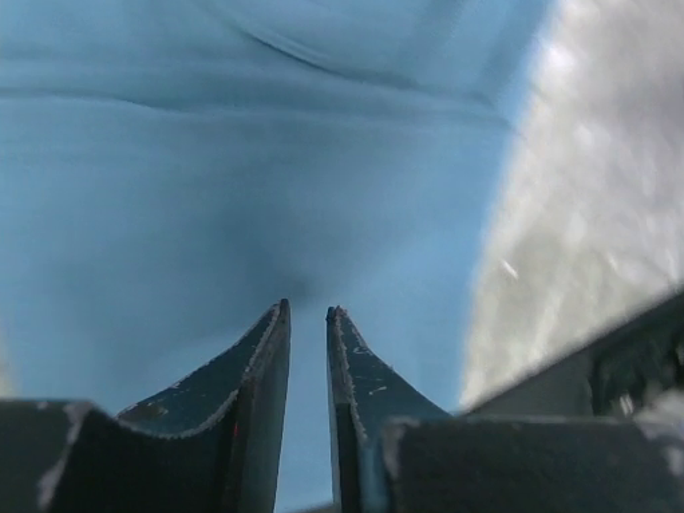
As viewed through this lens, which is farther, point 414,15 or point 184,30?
point 414,15

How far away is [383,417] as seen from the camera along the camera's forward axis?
0.075 metres

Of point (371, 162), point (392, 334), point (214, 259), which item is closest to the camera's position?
point (214, 259)

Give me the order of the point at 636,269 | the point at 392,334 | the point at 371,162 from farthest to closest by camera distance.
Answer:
the point at 636,269 > the point at 392,334 > the point at 371,162

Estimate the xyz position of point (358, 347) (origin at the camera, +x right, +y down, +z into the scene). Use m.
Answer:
(0.003, 0.019, 0.109)

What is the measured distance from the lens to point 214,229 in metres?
0.185

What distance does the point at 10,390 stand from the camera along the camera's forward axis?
0.546ft

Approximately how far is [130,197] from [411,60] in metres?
0.118

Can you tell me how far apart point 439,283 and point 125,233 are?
0.144 metres

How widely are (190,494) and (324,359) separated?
17.7cm

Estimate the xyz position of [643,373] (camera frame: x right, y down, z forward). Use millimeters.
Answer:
(206, 80, 361)

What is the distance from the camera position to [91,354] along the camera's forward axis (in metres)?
0.177

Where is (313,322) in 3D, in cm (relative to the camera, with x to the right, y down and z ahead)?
(-1.2, 2.7, 22.0)

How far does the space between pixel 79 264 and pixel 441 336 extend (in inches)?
6.68

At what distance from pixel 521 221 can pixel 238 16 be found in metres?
0.170

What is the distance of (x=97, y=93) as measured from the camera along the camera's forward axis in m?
0.153

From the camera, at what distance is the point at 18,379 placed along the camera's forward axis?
16.7cm

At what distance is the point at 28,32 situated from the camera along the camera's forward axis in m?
0.140

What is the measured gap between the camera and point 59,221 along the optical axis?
0.159 meters

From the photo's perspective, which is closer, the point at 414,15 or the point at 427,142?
the point at 414,15

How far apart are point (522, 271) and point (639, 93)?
116 millimetres

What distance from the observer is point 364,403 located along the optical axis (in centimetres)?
8.0

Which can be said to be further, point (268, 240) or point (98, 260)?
point (268, 240)
